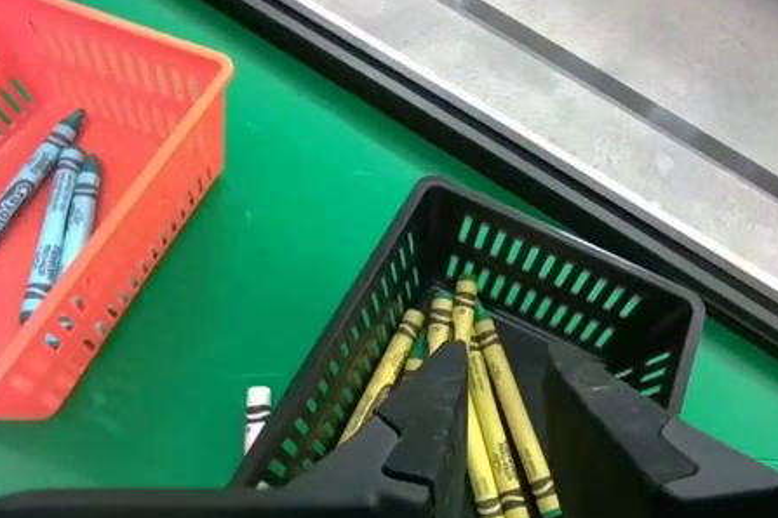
Quick question: if the gripper goes left, does it move away from the black tray at x=630, y=324? Write 1 for yes and 0 for no.
Answer:
1
Which side of the image would the black tray at x=630, y=324 move toward on its way to the orange tray at x=152, y=176, the left or the right?
Answer:
left
To be placed on the black tray at x=630, y=324, does the orange tray at x=152, y=176 have to go down or up in the frame?
Answer:
down
